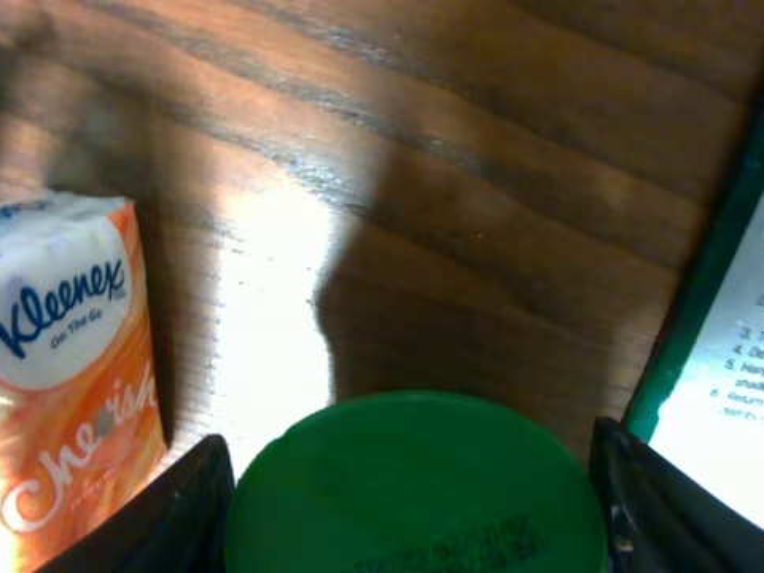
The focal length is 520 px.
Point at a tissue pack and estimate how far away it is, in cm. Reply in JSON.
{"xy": [54, 366], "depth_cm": 8.9}
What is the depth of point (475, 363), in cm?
11.6
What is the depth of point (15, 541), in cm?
8.7
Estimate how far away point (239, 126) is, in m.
0.10
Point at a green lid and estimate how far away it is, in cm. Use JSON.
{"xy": [405, 454], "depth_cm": 8.4}
